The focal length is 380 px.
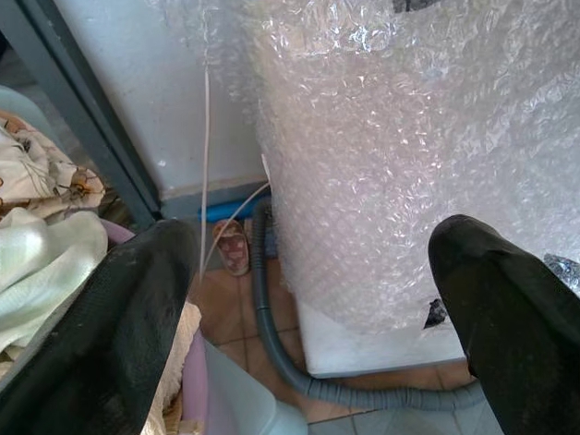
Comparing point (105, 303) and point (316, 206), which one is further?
point (316, 206)

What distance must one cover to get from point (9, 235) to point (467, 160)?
0.811 feet

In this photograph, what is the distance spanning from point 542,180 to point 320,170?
0.125m

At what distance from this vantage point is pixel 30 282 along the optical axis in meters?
0.189

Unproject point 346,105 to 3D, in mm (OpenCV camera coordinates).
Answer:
(27, -54, 181)

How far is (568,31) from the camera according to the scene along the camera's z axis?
0.515 feet

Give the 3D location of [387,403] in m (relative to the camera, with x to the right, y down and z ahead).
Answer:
(0.192, 0.365, 0.734)

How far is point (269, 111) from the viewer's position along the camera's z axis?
8.05 inches

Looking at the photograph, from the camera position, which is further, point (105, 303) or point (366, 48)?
point (366, 48)

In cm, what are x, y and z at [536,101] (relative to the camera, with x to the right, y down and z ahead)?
(11.8, -5.6, 17.8)

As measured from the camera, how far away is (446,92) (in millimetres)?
174

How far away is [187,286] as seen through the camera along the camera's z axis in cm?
9.5

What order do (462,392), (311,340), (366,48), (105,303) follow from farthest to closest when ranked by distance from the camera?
(462,392)
(311,340)
(366,48)
(105,303)

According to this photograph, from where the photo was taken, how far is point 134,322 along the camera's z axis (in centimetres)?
6.5

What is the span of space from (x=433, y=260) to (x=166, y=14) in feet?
0.553

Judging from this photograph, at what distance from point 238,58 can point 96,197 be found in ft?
0.714

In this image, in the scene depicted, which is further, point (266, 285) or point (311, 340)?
point (266, 285)

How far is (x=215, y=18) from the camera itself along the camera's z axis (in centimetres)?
17.4

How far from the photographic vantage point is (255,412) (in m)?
0.478

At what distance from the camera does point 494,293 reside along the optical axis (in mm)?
71

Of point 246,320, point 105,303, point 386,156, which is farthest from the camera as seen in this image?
point 246,320

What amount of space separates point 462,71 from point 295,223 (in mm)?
135
